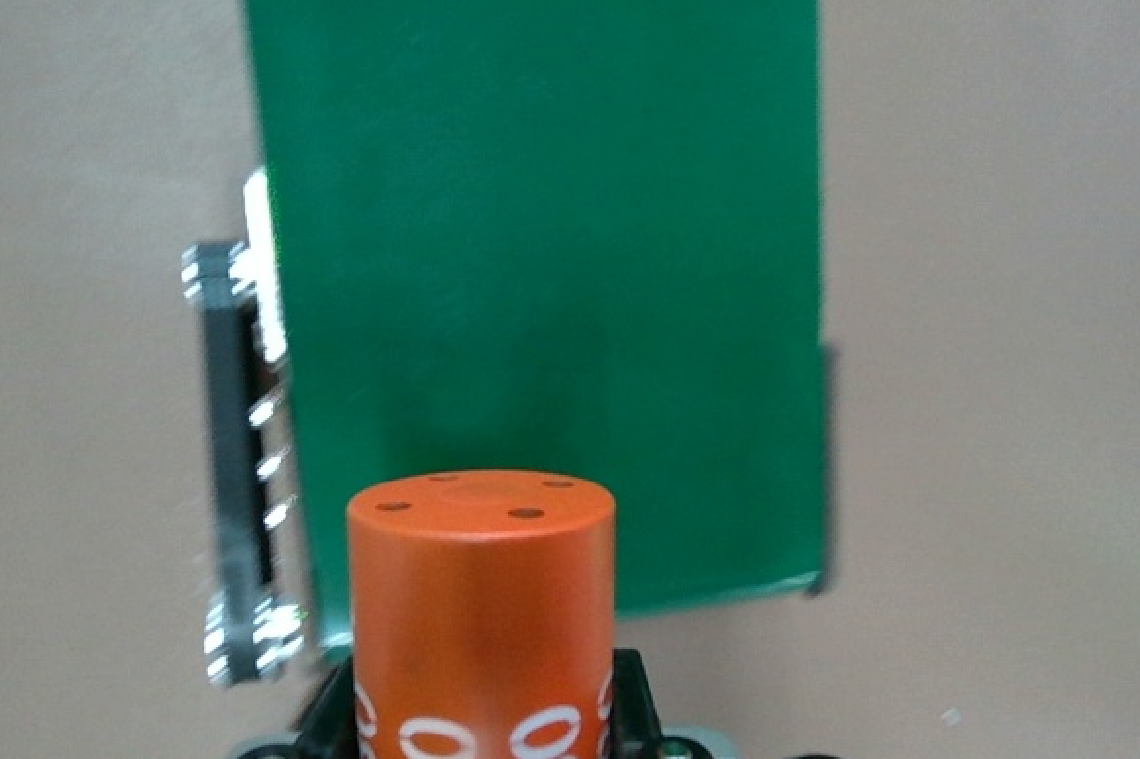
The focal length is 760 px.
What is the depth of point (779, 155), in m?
0.204
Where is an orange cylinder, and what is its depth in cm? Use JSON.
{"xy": [481, 567], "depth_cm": 10.6}
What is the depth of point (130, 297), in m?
0.246
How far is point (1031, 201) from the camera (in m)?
0.298
